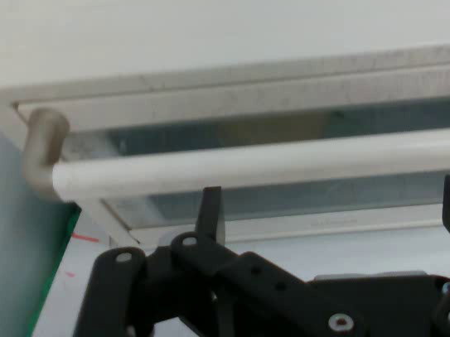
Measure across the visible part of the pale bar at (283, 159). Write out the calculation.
True size ≈ 2.2 cm
Edge pixels: (282, 143), (286, 183)
Apparent size = √((286 - 282)² + (183 - 143)²) = 40 px
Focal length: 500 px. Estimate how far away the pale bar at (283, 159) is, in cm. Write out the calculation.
Depth = focal length · true size / apparent size = 500 · 2.2 / 40 = 27.5 cm
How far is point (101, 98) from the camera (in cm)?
28.5
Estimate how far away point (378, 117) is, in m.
0.333
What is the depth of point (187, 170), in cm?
26.2
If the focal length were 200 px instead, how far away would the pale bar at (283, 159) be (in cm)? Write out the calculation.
Depth = focal length · true size / apparent size = 200 · 2.2 / 40 = 11.0 cm
